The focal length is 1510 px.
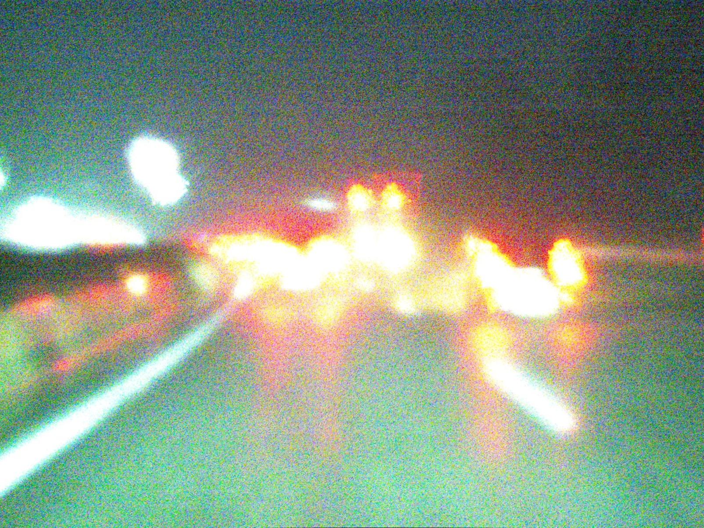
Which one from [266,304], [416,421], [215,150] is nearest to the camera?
[416,421]

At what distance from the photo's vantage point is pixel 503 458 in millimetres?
10561

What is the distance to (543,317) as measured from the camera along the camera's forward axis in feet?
82.7

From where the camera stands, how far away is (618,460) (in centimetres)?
1036

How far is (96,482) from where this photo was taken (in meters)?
9.55

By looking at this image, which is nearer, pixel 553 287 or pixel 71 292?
pixel 71 292

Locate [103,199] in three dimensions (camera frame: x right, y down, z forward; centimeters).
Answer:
(-599, -155, 3647)

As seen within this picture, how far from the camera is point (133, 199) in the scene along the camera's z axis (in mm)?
36808

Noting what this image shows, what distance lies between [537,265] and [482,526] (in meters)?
17.7

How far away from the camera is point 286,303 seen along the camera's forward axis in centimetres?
3459

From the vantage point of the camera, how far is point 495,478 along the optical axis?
32.0ft

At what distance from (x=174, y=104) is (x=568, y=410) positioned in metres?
24.4

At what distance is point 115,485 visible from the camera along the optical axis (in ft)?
30.7

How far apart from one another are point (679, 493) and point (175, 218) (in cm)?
2856

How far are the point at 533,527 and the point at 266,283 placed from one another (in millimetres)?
26767

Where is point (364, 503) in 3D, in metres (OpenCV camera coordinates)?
(0.07, 1.36, 8.62)

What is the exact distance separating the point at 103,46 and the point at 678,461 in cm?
2768

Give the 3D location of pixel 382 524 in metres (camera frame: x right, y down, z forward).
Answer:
(0.16, 1.38, 8.07)

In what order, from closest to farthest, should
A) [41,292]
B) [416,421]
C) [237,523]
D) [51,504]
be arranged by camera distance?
[237,523] < [51,504] < [416,421] < [41,292]

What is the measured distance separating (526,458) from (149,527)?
3367mm

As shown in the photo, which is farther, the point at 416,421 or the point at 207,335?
the point at 207,335

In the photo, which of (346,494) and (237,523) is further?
(346,494)

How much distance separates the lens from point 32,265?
70.7 ft
